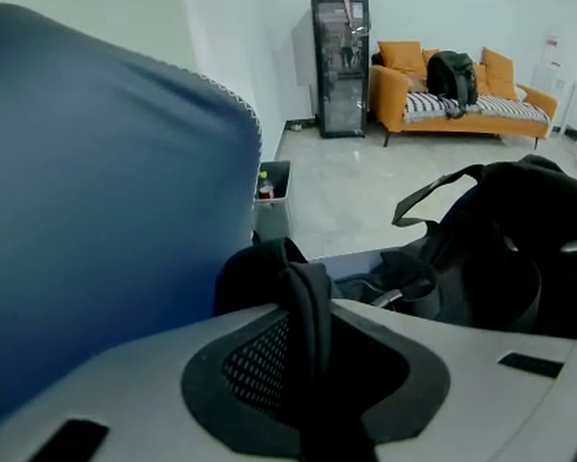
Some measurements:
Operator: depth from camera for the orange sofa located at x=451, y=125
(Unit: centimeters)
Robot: 107.1 cm
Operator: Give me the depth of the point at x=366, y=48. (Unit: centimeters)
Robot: 99.7 cm
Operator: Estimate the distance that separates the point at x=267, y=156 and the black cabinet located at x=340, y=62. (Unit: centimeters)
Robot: 86.2 cm
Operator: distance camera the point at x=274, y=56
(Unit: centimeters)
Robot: 129.9 cm
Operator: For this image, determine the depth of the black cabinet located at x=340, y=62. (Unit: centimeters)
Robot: 109.0 cm
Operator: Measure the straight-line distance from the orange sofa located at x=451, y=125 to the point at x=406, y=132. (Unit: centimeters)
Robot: 41.8 cm
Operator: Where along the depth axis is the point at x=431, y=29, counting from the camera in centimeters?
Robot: 98.5 cm
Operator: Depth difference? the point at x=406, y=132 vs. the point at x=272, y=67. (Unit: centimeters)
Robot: 25.2 cm
